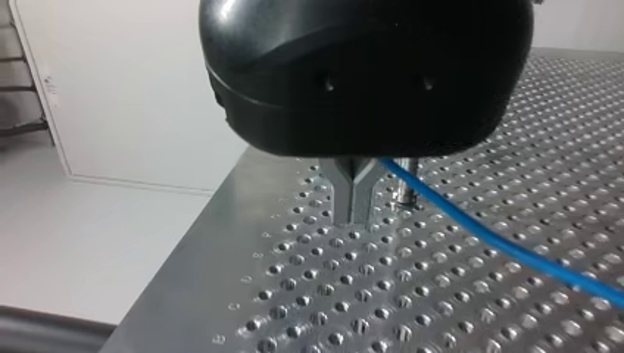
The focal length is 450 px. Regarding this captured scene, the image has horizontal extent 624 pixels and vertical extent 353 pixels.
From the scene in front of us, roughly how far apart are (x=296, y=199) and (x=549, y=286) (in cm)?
16.2

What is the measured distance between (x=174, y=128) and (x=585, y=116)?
1222 mm

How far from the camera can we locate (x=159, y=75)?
4.391ft

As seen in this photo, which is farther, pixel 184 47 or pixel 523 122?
pixel 184 47

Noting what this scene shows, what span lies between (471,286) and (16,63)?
1.884m

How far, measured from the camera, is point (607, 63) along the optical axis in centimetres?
61.9

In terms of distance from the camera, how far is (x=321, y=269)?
0.814 ft

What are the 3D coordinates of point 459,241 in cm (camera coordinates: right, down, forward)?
(8.7, 3.1, 27.3)

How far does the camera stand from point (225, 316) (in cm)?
21.7

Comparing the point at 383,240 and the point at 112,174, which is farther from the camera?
the point at 112,174

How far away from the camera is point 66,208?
1.460m

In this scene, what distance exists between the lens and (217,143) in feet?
4.671

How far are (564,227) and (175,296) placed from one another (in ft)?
0.789

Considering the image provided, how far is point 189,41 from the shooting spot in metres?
1.264

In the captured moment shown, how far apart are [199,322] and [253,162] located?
6.43 inches

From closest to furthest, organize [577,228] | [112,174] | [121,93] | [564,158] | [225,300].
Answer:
[225,300] → [577,228] → [564,158] → [121,93] → [112,174]

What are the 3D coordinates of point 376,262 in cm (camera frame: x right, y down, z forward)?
(3.4, 4.1, 25.4)

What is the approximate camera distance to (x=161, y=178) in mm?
1541

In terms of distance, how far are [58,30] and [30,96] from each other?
19.56 inches

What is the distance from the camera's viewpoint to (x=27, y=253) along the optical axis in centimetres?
127.0

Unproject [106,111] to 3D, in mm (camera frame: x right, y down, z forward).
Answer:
(-675, -255, 1441)

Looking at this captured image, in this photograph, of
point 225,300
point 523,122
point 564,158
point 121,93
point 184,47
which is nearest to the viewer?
point 225,300
